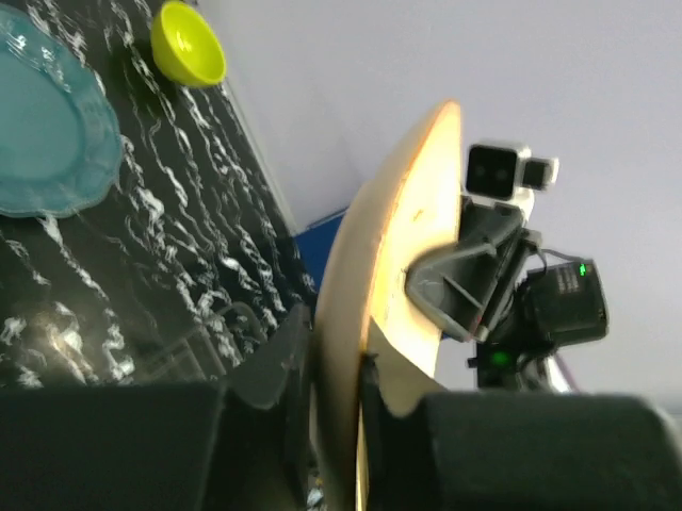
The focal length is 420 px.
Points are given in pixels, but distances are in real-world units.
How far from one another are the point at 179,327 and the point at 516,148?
0.406 meters

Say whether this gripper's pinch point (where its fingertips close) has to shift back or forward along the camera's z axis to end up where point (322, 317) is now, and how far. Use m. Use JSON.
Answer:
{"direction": "back", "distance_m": 0.033}

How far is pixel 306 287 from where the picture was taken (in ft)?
2.469

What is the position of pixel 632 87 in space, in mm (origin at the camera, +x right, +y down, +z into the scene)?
(415, -246, 589)

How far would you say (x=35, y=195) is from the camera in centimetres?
37.1

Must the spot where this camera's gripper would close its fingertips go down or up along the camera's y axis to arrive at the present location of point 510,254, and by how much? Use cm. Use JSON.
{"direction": "up", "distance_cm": 2.2}

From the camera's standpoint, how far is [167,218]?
1.708ft

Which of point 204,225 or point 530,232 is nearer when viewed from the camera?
point 530,232

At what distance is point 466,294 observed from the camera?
0.893 feet

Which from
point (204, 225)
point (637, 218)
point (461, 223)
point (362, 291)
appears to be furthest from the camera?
point (637, 218)

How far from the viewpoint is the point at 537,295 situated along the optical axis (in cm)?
34.2

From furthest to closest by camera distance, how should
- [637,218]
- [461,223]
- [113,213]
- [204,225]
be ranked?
1. [637,218]
2. [204,225]
3. [113,213]
4. [461,223]

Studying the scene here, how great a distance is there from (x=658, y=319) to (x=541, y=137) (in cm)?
37.0

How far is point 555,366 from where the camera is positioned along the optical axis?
425mm

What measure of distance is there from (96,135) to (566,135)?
644 millimetres

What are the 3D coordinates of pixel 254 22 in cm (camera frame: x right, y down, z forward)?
(-15.7, -41.9, 72.9)

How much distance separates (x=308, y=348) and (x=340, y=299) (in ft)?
0.050

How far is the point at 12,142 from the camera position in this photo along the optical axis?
0.375m

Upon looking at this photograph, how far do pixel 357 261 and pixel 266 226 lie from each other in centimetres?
60.4

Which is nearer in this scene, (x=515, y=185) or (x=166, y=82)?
(x=515, y=185)

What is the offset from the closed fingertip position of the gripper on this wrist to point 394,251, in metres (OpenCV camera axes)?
(0.028, -0.023, 0.062)

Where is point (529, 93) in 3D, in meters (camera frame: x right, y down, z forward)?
(0.286, -0.256, 0.633)

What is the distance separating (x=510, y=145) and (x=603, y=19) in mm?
424

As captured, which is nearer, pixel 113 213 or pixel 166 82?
pixel 113 213

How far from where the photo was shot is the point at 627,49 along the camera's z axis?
0.575m

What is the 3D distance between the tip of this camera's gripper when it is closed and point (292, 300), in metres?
0.566

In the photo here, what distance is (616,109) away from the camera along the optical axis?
1.980 feet
